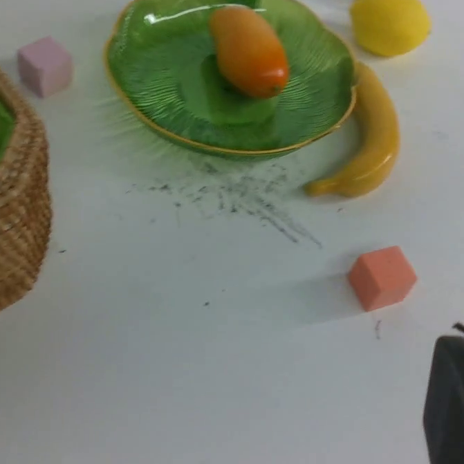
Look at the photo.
* **the orange block aperture needed:** 5 cm
* **estimated depth of the banana @ (x=364, y=172):** 56 cm
